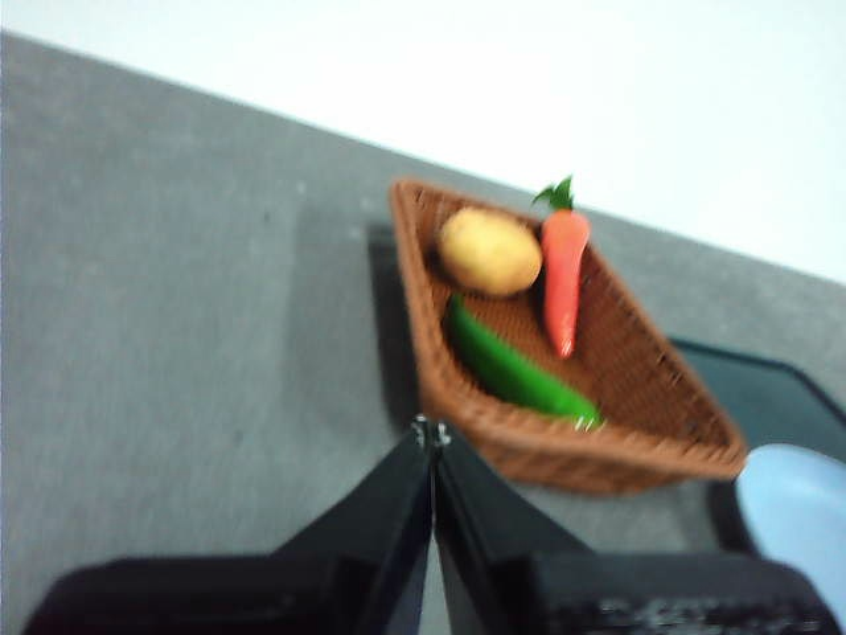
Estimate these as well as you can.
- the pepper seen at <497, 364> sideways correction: Right by 40 millimetres
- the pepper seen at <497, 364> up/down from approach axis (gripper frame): Down by 84 millimetres
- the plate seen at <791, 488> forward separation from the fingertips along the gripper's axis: 237 millimetres
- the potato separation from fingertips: 325 millimetres
